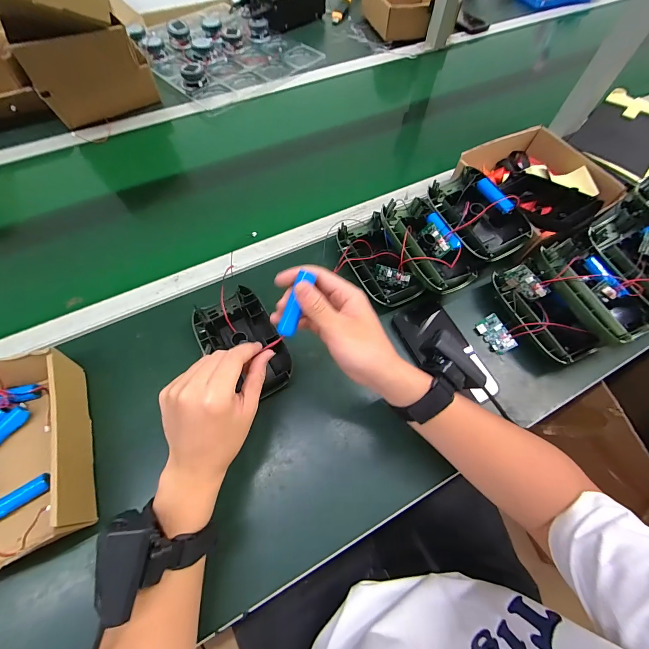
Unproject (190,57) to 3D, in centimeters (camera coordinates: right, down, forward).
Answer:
(-32.6, -65.0, 77.6)

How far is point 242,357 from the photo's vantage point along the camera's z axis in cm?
29.8

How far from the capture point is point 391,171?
112.0cm

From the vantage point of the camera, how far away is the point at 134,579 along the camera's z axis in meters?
0.24

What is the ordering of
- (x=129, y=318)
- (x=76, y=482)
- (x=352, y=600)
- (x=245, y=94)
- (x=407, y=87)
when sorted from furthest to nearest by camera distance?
(x=407, y=87) → (x=245, y=94) → (x=129, y=318) → (x=352, y=600) → (x=76, y=482)

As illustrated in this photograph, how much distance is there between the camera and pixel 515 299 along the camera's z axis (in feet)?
1.50

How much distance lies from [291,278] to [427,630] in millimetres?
401

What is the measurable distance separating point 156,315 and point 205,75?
62.2 centimetres

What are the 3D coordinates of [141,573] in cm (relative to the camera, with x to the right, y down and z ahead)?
(-13.9, 19.0, 24.3)

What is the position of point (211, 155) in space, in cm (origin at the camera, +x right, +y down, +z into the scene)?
(-29.8, -44.5, 84.1)

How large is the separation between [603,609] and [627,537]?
0.06 meters

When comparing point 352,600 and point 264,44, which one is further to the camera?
point 264,44

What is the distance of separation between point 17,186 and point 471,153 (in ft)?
3.70

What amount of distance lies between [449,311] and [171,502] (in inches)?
16.63

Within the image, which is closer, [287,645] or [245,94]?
[287,645]

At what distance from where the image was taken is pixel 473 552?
18.21 inches

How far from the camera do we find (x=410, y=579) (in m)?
0.41

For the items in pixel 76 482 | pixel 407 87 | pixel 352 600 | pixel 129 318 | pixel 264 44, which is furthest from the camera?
pixel 407 87

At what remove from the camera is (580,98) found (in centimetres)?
60.4

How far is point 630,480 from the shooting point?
1.966 ft

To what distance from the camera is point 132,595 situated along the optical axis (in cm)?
24.2

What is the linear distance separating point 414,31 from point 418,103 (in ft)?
0.61
